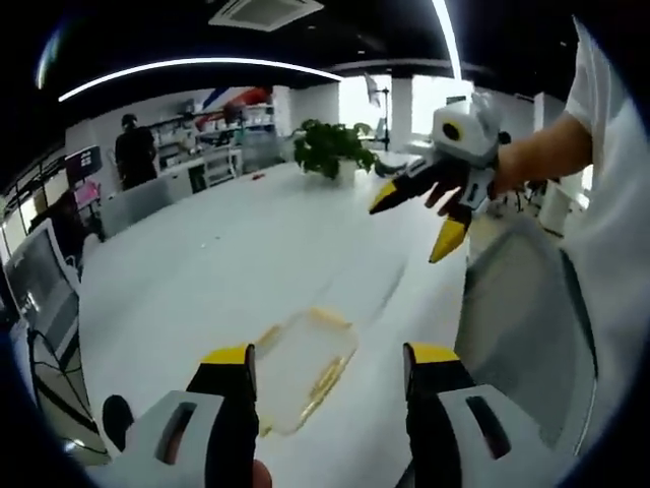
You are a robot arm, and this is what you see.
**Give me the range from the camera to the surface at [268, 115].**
5.09m

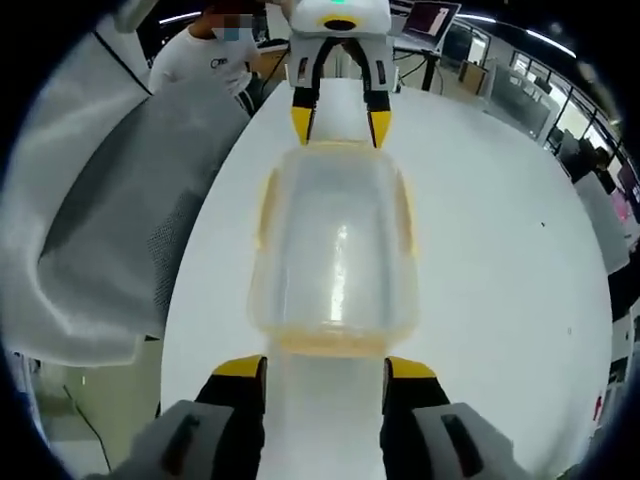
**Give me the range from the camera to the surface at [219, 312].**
0.19m

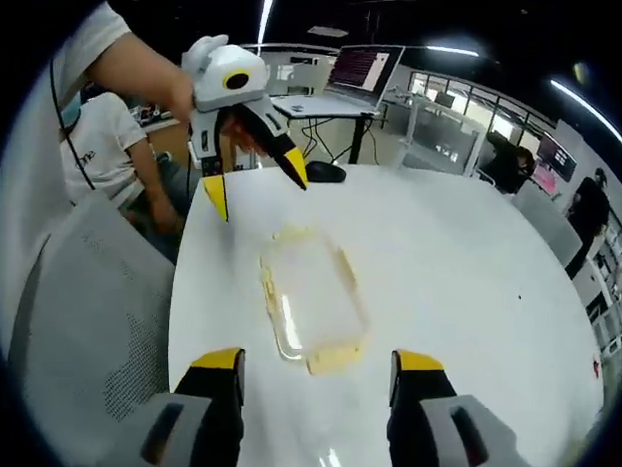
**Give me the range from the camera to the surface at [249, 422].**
0.13m

